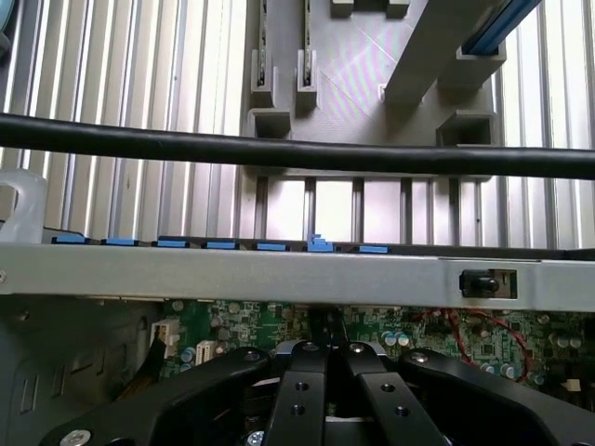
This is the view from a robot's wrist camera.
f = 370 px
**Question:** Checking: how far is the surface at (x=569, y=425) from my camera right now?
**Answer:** About 7.3 centimeters.

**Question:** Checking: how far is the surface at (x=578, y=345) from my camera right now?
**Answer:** About 26.0 centimeters.

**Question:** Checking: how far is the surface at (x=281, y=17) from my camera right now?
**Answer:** About 31.1 centimeters.

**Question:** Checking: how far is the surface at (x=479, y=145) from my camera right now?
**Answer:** About 26.6 centimeters.

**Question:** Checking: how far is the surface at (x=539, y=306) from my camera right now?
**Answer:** About 12.2 centimeters.

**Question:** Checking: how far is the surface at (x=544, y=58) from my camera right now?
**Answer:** About 31.7 centimeters.

